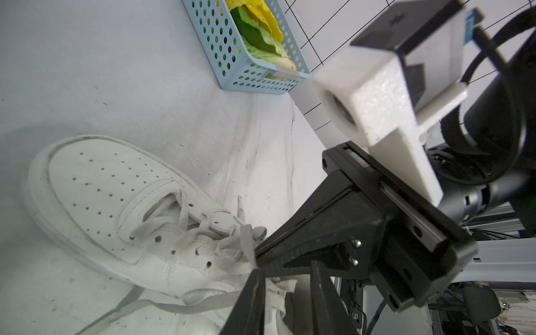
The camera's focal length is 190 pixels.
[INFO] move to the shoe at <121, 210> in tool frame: Left by 4 in, up by 0 in and forward by 2 in.
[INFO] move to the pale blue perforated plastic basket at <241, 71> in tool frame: Left by 2 in, up by 3 in and forward by 10 in.
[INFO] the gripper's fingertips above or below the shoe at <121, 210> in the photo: Below.
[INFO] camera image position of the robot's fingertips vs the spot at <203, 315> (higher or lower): Higher.
